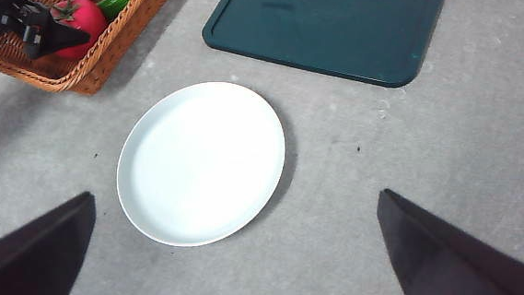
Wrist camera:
For a two-finger grasp, how wide is the plate seen at (202, 160)? Measure in inches. Number only.
7.3
Find the depth of the plate seen at (202, 160). Measure in inches. Number only.
17.6
Estimate depth: the tomato seen at (78, 13). Measure in inches. Number only.
21.0
